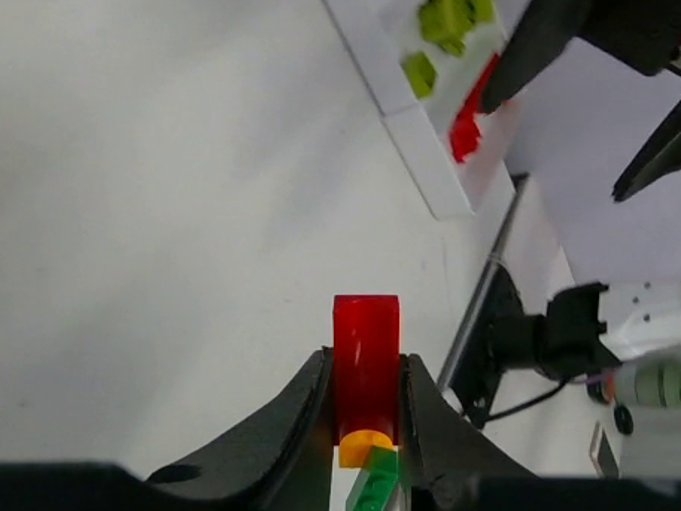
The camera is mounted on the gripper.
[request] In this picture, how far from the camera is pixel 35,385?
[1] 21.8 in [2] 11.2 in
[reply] [2]
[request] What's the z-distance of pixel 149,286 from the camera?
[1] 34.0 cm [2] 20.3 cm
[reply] [1]
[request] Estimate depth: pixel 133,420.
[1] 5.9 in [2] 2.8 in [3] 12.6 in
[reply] [3]
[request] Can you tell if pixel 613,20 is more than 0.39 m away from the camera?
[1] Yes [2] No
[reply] [2]
